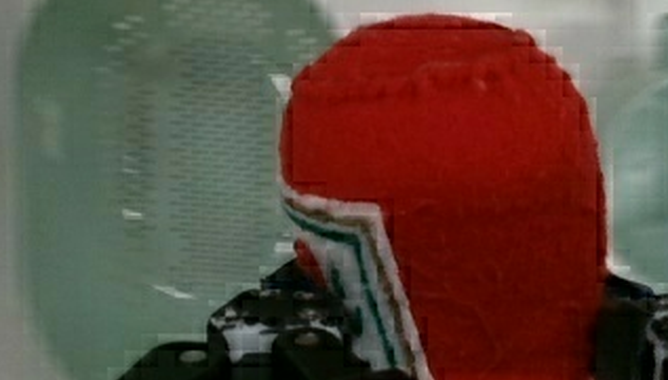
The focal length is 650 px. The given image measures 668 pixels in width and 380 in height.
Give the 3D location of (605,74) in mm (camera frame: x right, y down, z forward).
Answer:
(161, -68, 389)

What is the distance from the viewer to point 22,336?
0.366 metres

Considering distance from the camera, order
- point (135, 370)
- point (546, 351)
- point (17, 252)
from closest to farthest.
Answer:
point (135, 370)
point (546, 351)
point (17, 252)

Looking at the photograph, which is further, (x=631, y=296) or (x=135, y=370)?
(x=631, y=296)

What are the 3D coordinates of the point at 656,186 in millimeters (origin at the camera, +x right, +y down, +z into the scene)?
(189, -2, 389)

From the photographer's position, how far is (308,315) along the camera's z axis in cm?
12.0

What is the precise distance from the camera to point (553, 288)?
13.2cm

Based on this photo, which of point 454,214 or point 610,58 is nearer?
point 454,214

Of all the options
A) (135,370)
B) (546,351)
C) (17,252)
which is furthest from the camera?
(17,252)

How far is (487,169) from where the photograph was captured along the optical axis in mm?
122

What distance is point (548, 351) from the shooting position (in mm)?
136

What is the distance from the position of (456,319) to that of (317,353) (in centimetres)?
3.7

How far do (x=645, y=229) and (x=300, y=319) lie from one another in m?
0.329

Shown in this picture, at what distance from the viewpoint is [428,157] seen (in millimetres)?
121

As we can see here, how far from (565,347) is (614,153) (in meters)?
0.282

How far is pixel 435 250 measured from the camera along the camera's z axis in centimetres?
12.5

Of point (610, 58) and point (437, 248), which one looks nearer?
point (437, 248)

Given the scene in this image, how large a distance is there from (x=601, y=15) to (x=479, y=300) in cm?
31.8

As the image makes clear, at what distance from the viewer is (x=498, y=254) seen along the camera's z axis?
0.127 meters

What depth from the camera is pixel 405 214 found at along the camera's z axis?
12.3cm

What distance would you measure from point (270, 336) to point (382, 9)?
0.308 m

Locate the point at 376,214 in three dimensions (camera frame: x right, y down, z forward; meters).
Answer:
(0.008, 0.005, 0.124)
